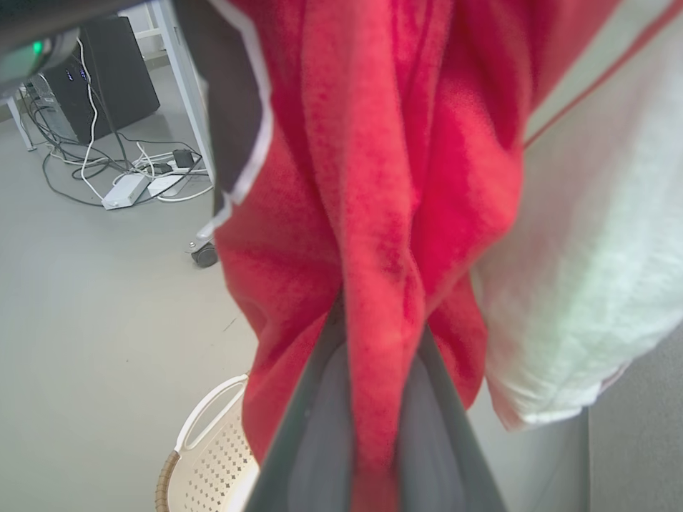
<question>What is the distance between the surface at (158, 114) and the surface at (134, 69), measured point to point?</question>
<answer>0.23 m</answer>
<question>Please give distance of the surface at (54, 204) from the surface at (187, 179).</question>
<answer>0.44 m</answer>
<question>Which is further into the scene, the surface at (54, 204) or the surface at (171, 143)?</question>
<answer>The surface at (171, 143)</answer>
<question>The surface at (42, 131) vs the surface at (187, 179): how much deeper into the scene is the first?</question>
<answer>0.35 m</answer>
